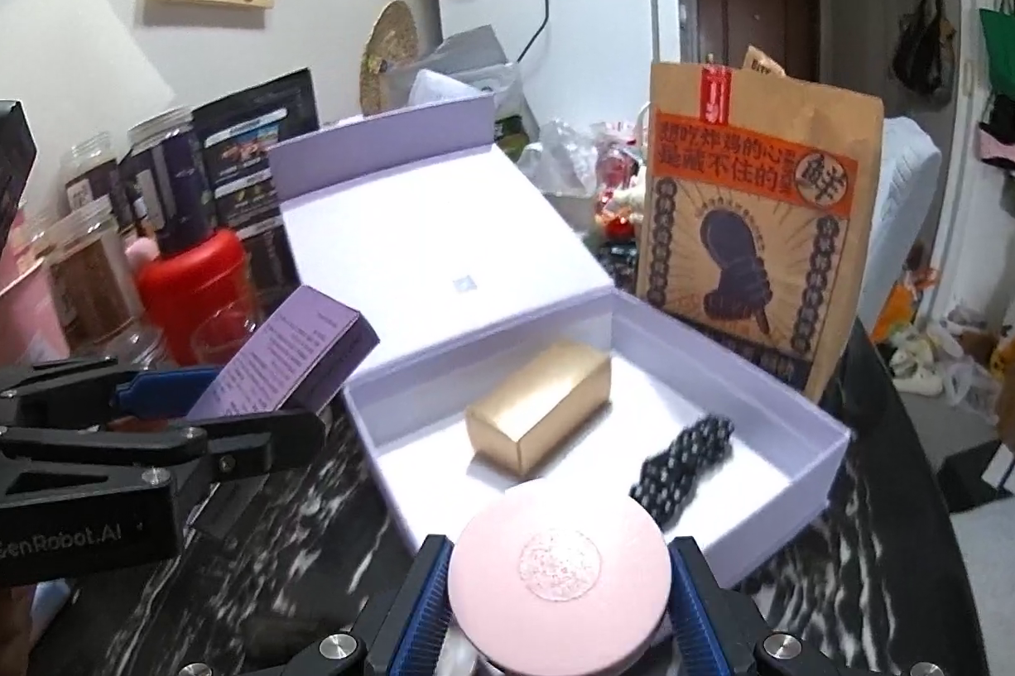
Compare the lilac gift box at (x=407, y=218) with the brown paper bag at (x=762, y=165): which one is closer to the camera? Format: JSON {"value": "brown paper bag"}
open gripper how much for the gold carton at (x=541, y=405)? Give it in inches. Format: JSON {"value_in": 2.1}
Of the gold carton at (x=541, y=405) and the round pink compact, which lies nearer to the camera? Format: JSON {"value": "round pink compact"}
